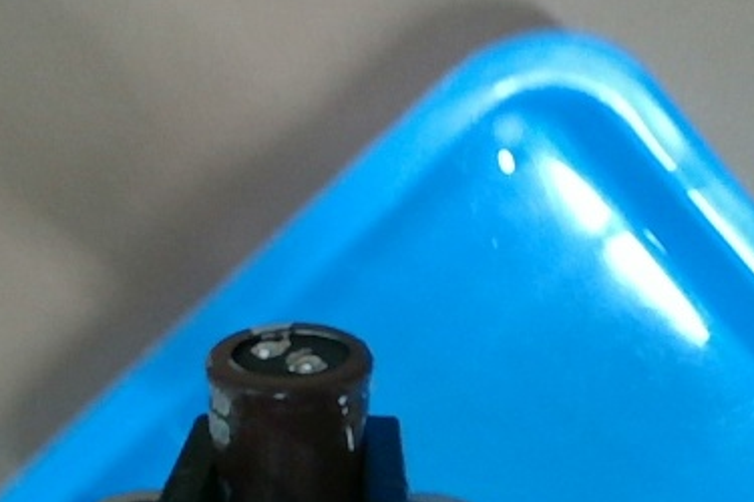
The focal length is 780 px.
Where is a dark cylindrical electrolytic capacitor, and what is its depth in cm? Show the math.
Location: (290, 382)
Edges: (224, 495), (360, 495)
Size in pixels = 360 - 224 = 136 px
Physical size ~ 2.4 cm
Depth = focal length * physical size / size in pixels = 780 * 2.4 / 136 = 13.8 cm
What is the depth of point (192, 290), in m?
0.239
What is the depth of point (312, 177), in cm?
23.1
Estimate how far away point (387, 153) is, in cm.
19.7
